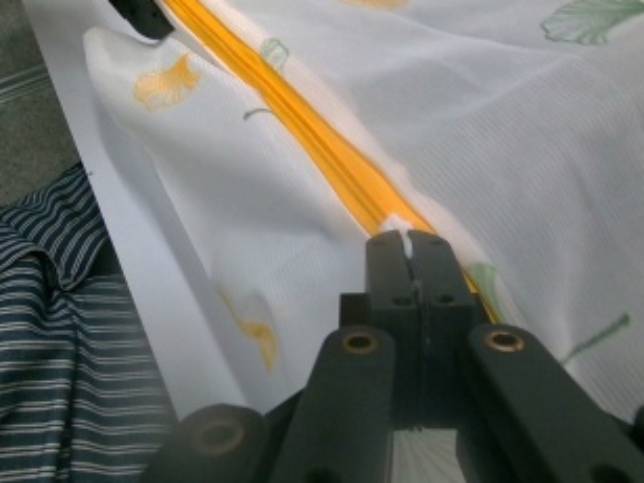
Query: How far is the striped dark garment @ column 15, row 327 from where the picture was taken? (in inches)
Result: That's 10.3 inches.
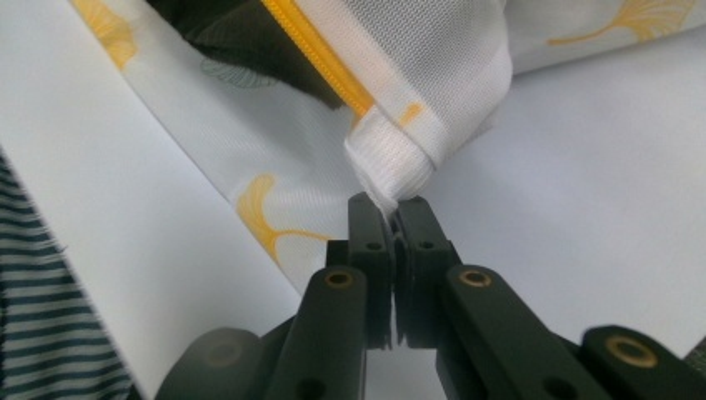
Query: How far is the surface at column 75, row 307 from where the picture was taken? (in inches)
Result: That's 9.6 inches.
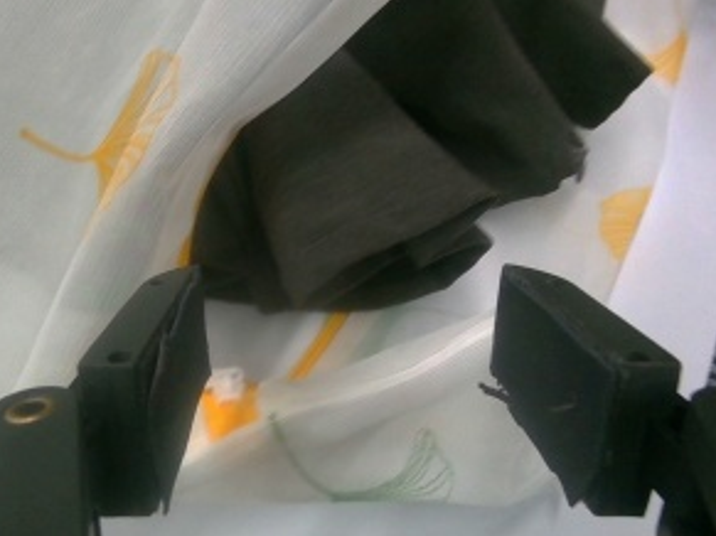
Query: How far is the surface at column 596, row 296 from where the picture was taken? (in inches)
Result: That's 8.9 inches.
